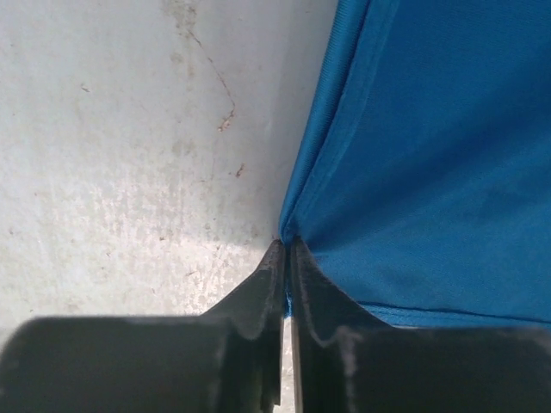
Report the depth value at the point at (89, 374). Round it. Roughly 3 centimetres.
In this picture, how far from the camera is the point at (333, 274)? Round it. 16 centimetres or so.
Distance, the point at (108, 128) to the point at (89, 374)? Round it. Around 11 centimetres.
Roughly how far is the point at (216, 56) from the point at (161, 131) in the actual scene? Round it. Best guess: 3 centimetres.
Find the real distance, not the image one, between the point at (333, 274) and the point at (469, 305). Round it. Straight line: 7 centimetres.
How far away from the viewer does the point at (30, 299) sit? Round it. It's roughly 16 centimetres from the lens.
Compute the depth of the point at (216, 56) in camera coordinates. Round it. Close to 12 centimetres.
